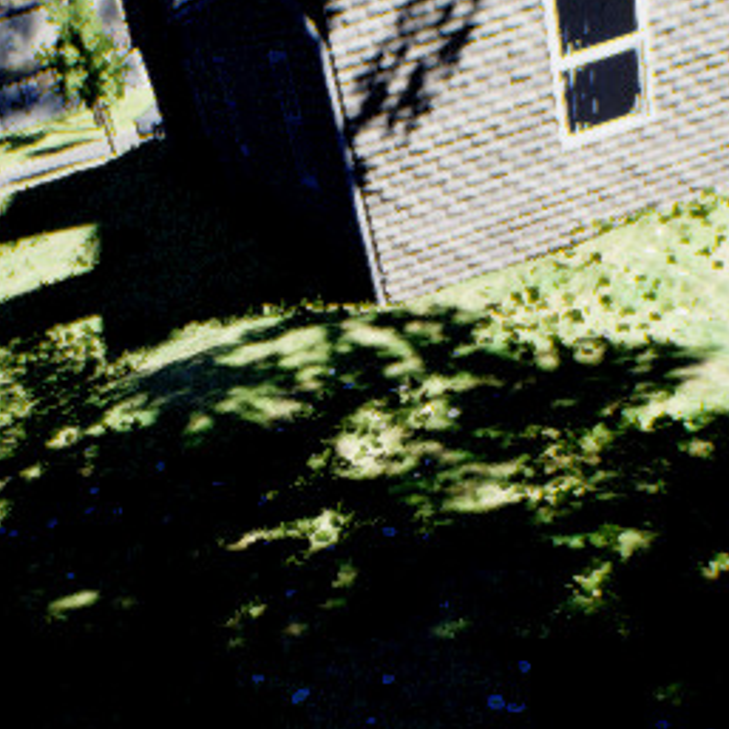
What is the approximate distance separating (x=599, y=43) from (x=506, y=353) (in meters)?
3.97

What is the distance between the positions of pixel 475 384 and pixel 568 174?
11.2 ft

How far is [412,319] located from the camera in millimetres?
8733

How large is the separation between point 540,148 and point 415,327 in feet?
8.47

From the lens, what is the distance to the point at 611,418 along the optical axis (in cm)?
654

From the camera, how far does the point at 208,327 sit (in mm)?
10599

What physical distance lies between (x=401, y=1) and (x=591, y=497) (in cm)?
543

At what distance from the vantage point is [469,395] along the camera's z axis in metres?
7.47

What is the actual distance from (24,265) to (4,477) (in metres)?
11.7

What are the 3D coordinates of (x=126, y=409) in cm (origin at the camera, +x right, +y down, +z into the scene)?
(-220, 44, 818)

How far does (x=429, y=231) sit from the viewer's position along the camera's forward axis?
385 inches

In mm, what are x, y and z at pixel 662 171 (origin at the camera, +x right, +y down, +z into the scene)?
(3082, -1932, 10348)

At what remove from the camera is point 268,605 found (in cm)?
546

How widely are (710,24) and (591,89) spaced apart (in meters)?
1.23

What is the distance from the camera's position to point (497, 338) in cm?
811

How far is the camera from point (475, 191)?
32.1 ft

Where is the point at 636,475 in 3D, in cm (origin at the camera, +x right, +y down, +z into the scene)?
(171, 74, 592)

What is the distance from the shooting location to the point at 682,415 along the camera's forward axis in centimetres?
650
